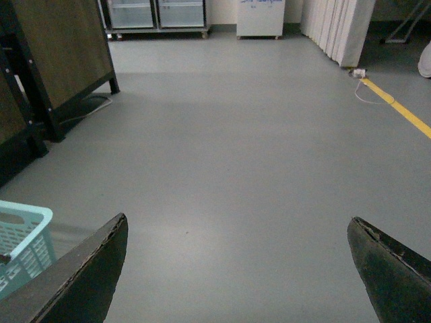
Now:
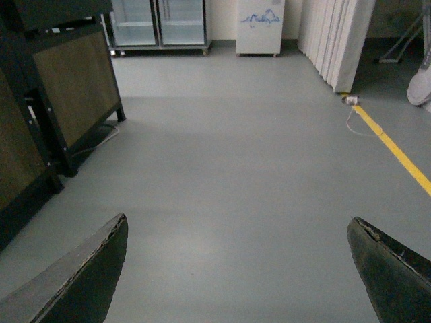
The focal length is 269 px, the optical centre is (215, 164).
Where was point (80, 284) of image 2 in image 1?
on the gripper
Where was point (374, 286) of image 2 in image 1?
on the gripper
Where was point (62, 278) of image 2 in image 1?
on the gripper
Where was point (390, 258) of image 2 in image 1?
on the gripper
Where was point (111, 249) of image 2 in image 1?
on the gripper
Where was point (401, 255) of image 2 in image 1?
on the gripper
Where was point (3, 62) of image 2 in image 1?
out of view
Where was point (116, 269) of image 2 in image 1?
on the gripper
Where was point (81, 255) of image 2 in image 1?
on the gripper
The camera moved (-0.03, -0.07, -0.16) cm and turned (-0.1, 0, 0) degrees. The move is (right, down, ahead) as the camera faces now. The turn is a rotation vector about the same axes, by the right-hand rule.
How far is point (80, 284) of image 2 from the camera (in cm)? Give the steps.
In image 1: it moves with the camera, so can't triangulate
Depth ≈ 7.0 cm
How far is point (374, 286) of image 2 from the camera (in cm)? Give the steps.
In image 1: it moves with the camera, so can't triangulate
Depth ≈ 8.5 cm
